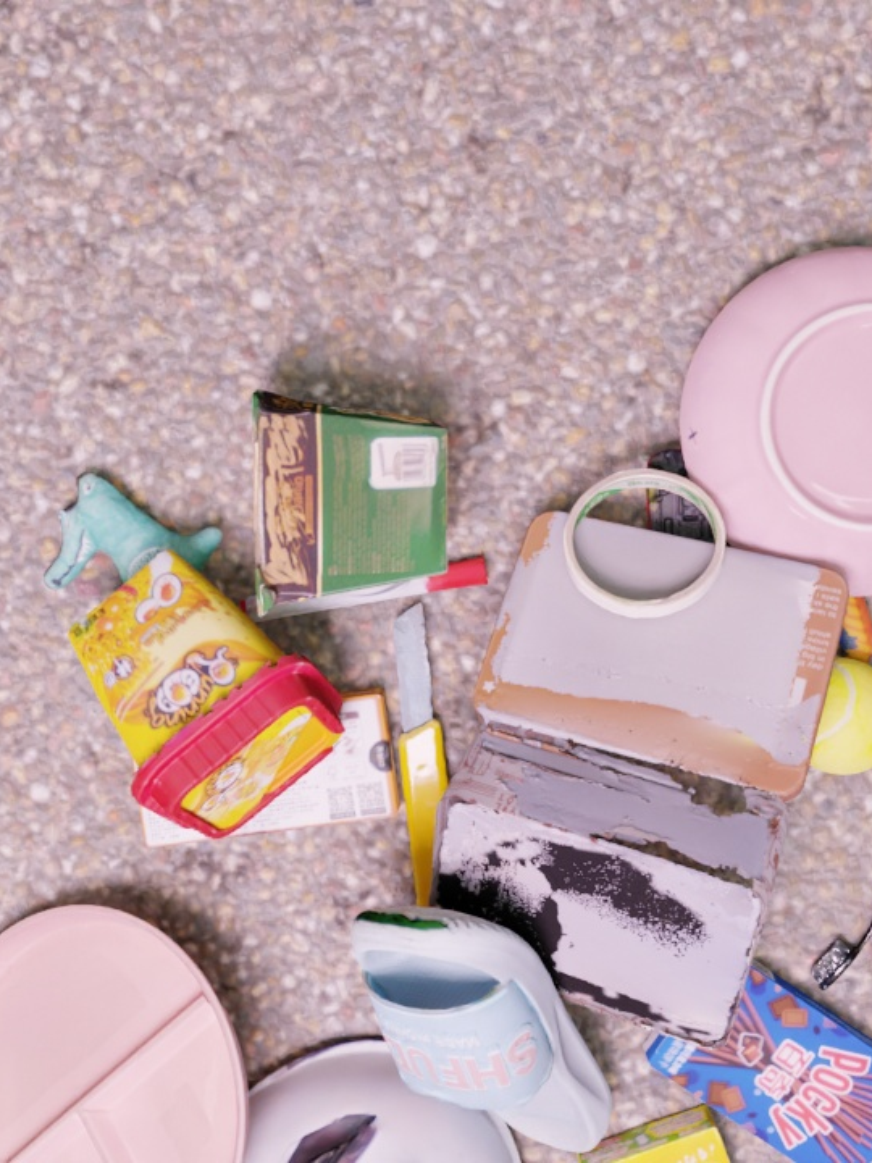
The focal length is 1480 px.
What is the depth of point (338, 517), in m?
0.759
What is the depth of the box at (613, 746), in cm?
79.6
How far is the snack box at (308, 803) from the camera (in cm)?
87.7
